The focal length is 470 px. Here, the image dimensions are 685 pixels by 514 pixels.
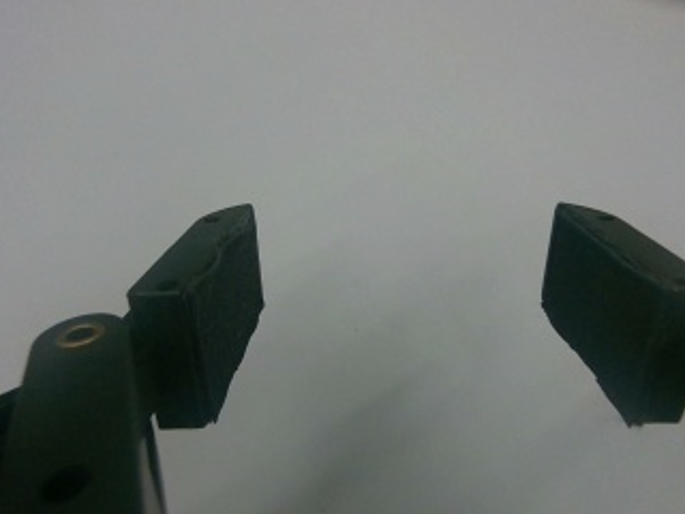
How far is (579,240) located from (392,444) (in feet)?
0.269

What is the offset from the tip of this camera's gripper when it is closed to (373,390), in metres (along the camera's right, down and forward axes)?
(-0.002, 0.047, 0.039)

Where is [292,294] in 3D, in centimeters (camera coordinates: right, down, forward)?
(-1.7, 1.3, 16.5)

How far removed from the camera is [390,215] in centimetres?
18.3

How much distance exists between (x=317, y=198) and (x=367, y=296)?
0.048 m

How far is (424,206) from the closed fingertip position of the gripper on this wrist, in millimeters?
82

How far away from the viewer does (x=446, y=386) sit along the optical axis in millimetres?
146

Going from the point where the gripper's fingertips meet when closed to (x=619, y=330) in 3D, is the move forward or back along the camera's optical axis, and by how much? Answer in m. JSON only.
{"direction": "back", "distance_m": 0.027}

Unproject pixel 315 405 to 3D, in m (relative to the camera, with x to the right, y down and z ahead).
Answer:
(-0.008, 0.046, 0.144)

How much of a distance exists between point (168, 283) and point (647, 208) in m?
0.187

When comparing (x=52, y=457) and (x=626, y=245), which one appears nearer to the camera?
(x=52, y=457)

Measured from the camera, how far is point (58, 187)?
0.636 feet

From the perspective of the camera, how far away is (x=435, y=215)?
0.182 metres

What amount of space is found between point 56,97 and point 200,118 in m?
0.070

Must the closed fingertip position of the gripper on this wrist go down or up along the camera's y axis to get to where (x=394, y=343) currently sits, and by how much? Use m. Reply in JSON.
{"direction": "down", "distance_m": 0.033}

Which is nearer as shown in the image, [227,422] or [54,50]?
[227,422]

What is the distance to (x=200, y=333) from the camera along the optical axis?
0.078 metres

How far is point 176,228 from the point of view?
182 mm

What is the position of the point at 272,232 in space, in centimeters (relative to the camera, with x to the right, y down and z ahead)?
(-2.6, -0.9, 17.9)

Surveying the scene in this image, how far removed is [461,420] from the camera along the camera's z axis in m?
0.140

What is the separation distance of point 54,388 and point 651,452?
0.502 ft

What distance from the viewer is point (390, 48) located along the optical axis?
0.241 metres

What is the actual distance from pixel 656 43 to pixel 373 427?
0.255 m

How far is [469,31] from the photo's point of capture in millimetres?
249

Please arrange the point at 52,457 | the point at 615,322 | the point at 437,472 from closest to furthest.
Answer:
the point at 52,457
the point at 615,322
the point at 437,472

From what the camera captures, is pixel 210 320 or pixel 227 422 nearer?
pixel 210 320

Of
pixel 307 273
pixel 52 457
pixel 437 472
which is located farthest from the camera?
pixel 307 273
